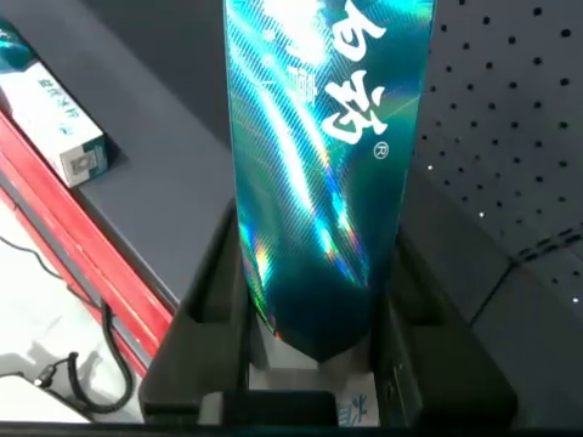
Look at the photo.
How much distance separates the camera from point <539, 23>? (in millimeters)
approx. 316 mm

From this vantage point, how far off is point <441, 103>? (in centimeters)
approx. 39.7 cm

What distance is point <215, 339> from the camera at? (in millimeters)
approx. 77 mm

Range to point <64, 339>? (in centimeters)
approx. 106.6 cm

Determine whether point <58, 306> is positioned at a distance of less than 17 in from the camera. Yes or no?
no

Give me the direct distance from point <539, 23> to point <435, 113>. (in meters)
approx. 0.111 m

